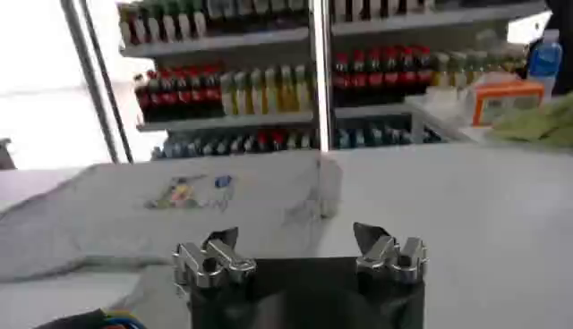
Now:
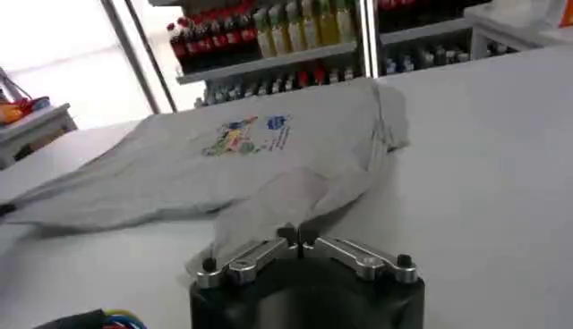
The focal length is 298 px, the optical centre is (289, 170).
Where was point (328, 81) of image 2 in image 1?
[285, 145]
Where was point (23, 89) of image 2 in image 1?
out of view
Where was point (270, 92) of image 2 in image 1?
[228, 150]
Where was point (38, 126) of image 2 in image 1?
out of view
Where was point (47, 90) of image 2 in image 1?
out of view
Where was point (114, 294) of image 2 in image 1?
out of view
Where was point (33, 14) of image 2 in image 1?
out of view
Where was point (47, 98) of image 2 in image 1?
out of view
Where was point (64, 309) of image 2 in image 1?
out of view
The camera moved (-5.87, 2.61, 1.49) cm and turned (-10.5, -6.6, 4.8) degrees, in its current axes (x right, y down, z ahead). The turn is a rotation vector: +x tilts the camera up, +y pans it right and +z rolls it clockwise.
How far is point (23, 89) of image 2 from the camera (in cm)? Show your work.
Match in image 1: out of view, so can't triangulate
Depth by eye ~ 247.2 cm
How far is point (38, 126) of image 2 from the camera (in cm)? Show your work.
Match in image 1: out of view, so can't triangulate
Depth by eye ~ 114.7 cm
